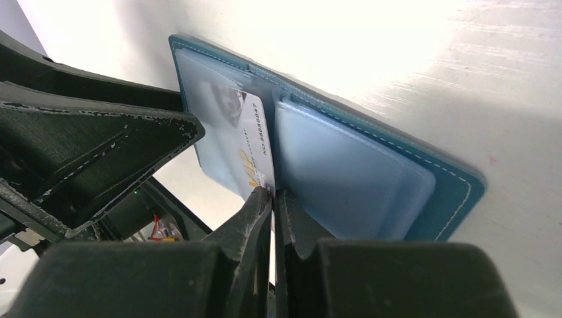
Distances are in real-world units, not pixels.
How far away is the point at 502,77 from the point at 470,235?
0.180 ft

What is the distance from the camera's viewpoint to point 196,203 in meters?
0.303

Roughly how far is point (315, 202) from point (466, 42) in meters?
0.084

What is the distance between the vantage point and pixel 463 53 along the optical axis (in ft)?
0.240

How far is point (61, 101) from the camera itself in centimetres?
12.5

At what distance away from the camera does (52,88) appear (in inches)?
6.15

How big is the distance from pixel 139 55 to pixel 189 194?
0.145 meters

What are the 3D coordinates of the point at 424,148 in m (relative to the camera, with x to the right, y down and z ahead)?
(0.047, -0.003, 0.091)

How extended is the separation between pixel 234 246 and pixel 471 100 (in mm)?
75

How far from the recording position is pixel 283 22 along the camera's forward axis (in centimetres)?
10.8

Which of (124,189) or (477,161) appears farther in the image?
(124,189)

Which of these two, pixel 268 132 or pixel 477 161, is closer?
pixel 477 161

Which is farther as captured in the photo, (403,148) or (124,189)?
(124,189)

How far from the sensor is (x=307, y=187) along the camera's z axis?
0.131m

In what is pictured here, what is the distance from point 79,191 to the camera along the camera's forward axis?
0.141 meters

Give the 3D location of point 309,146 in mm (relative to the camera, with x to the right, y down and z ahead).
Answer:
(13, -5, 117)

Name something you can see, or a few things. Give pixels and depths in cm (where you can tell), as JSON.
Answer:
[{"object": "credit card", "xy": [255, 142], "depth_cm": 13.7}, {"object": "clear sleeve", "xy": [213, 112]}]

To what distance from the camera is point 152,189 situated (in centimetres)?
40.7
